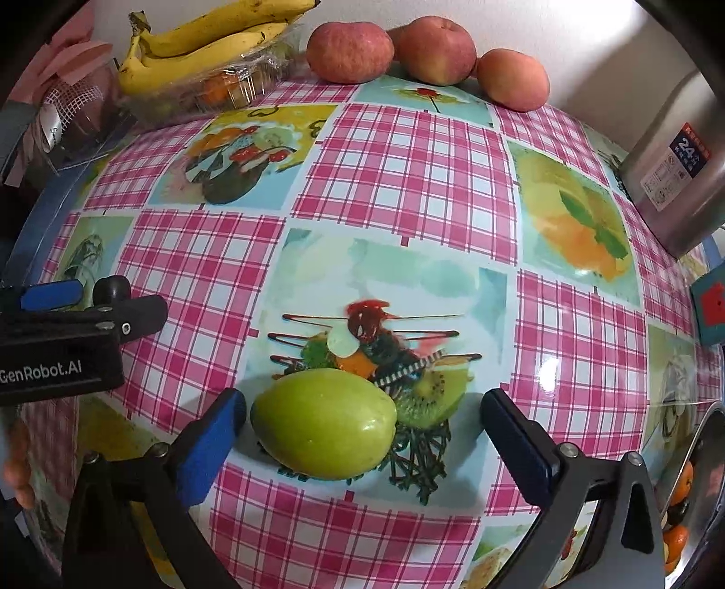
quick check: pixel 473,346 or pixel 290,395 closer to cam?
pixel 290,395
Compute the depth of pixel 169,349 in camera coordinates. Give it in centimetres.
11.6
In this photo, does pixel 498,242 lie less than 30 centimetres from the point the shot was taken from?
Yep.
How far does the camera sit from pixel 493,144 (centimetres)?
15.7
